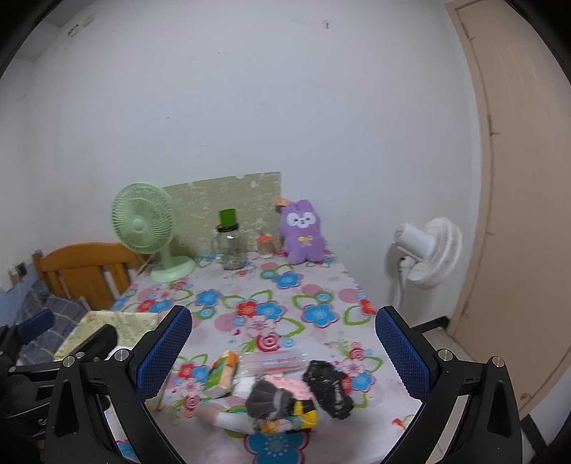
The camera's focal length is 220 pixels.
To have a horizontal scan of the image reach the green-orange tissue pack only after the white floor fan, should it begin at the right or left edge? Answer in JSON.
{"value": "right"}
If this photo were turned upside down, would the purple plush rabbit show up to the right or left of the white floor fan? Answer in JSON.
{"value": "right"}
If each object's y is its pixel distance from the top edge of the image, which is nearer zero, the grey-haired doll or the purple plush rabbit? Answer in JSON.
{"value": "the purple plush rabbit"}
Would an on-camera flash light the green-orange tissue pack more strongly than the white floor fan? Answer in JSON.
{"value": "yes"}
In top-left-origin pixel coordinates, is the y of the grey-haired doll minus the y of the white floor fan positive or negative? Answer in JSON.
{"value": "positive"}
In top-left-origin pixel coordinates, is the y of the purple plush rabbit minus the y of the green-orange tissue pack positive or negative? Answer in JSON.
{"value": "negative"}
